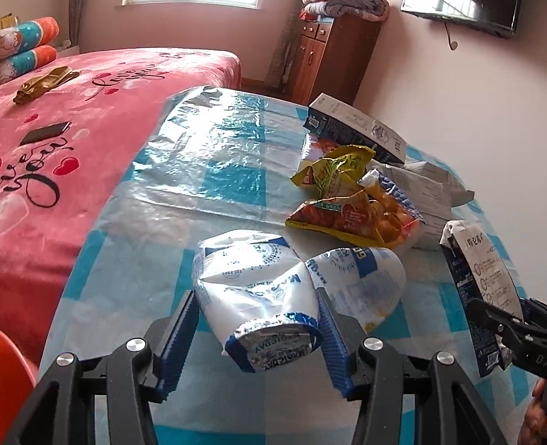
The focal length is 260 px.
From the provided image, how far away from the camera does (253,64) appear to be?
225.0cm

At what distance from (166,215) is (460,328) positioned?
27.6cm

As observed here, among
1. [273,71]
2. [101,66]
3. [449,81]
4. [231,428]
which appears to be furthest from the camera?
[273,71]

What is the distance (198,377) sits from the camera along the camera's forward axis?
4.28 inches

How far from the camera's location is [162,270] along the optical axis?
0.146 m

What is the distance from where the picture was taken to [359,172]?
0.666 feet

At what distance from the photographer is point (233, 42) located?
6.785 feet

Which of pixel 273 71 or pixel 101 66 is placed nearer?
pixel 101 66

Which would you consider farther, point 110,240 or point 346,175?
point 346,175

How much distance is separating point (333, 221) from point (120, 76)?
945mm

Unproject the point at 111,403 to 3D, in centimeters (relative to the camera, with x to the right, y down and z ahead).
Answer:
(-4.0, 4.6, 4.3)

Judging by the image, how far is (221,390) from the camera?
0.352 ft

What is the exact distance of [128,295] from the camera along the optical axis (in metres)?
0.126

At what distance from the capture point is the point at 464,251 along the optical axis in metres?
0.170

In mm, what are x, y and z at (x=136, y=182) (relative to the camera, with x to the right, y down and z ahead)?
(-113, -34, 189)

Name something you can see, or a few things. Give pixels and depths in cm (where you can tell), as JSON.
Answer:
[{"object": "dark blue carton box", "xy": [355, 129], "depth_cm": 26.8}, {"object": "pink bed", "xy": [12, 121]}, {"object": "checked tablecloth", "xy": [192, 175], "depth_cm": 21.6}, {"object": "wooden cabinet", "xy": [334, 54], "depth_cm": 130.5}]

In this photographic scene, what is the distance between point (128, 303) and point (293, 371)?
0.101 meters

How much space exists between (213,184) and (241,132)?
0.112 meters
